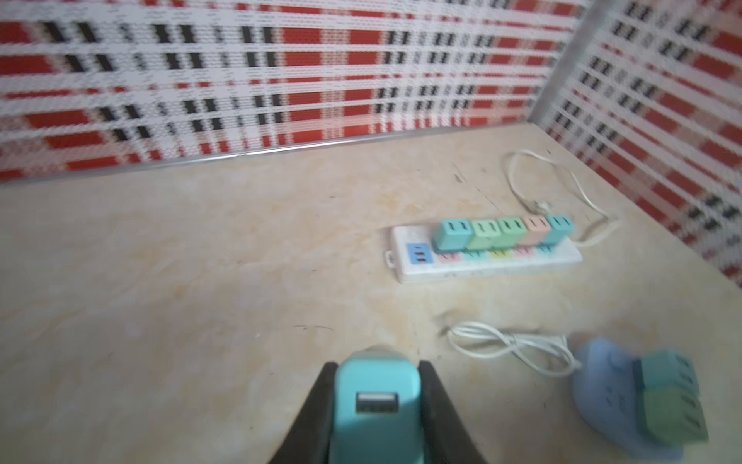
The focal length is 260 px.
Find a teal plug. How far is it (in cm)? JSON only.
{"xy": [378, 402], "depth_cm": 7.7}
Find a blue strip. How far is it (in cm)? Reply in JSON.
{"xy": [602, 385], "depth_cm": 29.8}
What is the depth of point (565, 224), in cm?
38.3
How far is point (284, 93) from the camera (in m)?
0.495
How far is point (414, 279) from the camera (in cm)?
36.4
